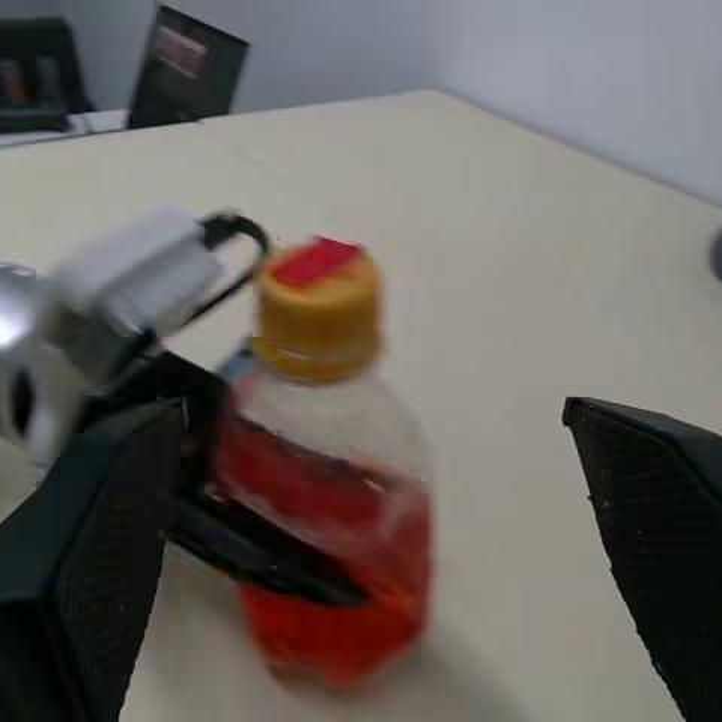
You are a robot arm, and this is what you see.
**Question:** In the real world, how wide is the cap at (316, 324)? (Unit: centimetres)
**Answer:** Roughly 2.8 centimeters.

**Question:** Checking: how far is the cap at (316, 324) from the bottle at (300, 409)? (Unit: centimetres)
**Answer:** About 2.7 centimeters.

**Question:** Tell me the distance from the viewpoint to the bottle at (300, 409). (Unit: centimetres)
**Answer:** About 14.8 centimeters.

